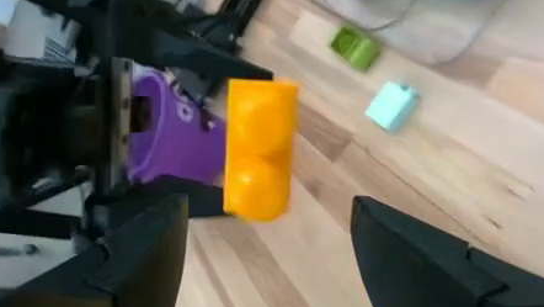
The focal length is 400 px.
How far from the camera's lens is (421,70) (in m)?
0.40

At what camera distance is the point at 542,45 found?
332 mm

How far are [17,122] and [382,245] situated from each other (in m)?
0.15

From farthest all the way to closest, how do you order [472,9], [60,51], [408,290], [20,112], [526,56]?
[60,51] > [472,9] > [526,56] > [20,112] > [408,290]

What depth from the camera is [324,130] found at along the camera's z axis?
0.47 meters

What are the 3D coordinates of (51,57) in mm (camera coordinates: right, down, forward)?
(-674, -293, 1145)

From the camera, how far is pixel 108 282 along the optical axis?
0.194ft

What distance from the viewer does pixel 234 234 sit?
538 millimetres

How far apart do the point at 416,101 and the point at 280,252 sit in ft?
0.73

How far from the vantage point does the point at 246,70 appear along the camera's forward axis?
0.19 metres

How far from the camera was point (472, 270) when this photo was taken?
0.07 meters

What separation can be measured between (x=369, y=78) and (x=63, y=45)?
2.927 ft

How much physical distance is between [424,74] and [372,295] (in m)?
0.34

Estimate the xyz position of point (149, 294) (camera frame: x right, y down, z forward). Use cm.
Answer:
(-2.3, 2.6, 7.3)

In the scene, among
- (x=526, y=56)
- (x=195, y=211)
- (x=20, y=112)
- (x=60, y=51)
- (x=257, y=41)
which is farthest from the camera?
(x=60, y=51)

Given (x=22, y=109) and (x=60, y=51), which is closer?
(x=22, y=109)

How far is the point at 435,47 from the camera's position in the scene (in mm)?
396

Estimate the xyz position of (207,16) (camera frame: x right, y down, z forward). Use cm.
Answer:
(-10.6, -22.1, 63.3)

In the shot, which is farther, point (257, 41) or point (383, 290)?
point (257, 41)

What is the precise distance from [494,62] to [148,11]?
0.980 feet

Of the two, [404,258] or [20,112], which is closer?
[404,258]

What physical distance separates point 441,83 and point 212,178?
334 millimetres

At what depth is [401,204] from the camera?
383 mm
